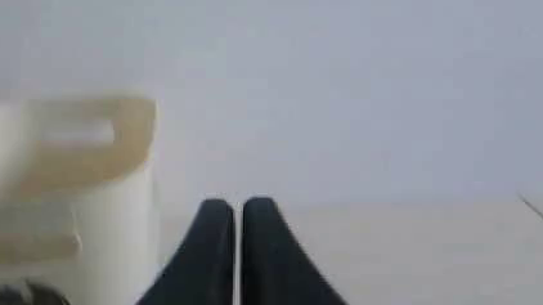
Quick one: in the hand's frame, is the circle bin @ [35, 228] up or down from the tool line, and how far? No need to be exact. It's 7 in down in the gripper's frame.
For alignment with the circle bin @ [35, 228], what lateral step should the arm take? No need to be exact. Estimate: 5 in to the left.
